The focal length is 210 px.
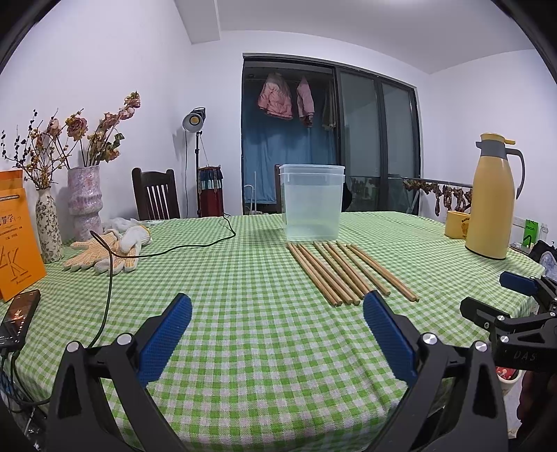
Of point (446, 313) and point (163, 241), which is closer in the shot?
point (446, 313)

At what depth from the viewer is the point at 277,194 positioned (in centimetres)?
138.5

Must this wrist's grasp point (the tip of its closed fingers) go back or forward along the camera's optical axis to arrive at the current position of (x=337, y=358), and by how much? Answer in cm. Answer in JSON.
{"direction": "forward", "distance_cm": 2.8}

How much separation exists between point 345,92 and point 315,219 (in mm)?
2420

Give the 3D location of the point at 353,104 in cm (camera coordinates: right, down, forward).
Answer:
(94.1, -157.7, 211.8)

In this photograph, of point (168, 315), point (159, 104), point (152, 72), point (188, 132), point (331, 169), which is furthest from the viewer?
point (188, 132)

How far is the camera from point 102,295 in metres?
0.234

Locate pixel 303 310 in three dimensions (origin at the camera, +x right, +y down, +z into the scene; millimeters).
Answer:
(32, 88, 234)

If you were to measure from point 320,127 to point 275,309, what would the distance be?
347.4 centimetres

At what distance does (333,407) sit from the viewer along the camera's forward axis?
109mm

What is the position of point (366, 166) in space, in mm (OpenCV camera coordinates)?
(1118, -832, 2360)

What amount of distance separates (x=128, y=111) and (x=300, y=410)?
91.9 cm

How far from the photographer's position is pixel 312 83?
253.5 centimetres

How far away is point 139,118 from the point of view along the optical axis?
0.934 meters

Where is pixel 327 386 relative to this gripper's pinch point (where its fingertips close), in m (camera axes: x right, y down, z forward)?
(0.040, 0.082, -0.001)

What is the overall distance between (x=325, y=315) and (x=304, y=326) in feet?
0.105

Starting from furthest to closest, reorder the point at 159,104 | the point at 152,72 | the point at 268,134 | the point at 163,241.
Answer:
the point at 268,134, the point at 159,104, the point at 152,72, the point at 163,241

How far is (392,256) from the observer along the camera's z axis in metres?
0.386

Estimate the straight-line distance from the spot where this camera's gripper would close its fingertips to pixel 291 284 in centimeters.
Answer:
17.3

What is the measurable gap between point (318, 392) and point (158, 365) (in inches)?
4.63

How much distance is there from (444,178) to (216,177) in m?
2.901

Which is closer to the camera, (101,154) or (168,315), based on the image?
(168,315)

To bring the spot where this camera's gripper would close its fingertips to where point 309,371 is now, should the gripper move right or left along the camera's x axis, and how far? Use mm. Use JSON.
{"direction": "right", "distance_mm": 28}

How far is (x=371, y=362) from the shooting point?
147 millimetres

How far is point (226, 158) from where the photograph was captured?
1975 millimetres

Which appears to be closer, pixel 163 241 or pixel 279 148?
pixel 163 241

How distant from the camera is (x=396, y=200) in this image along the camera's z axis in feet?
8.199
